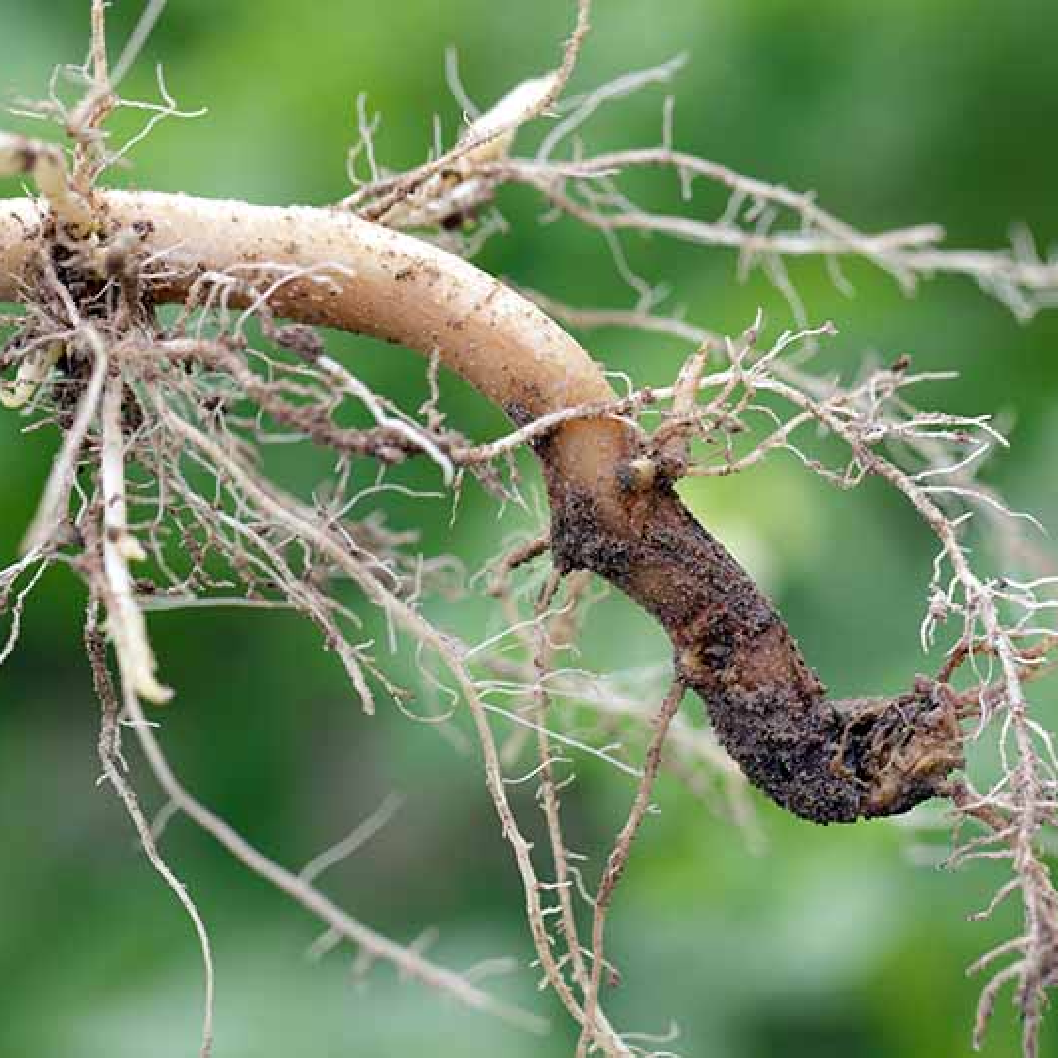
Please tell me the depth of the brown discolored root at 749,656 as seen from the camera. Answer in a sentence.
Relative to the camera, the brown discolored root at 749,656 sits at a depth of 0.215 m.

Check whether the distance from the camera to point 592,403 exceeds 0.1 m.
Yes.

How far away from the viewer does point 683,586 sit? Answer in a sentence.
The distance between the lens and point 683,586 is 0.215 m.

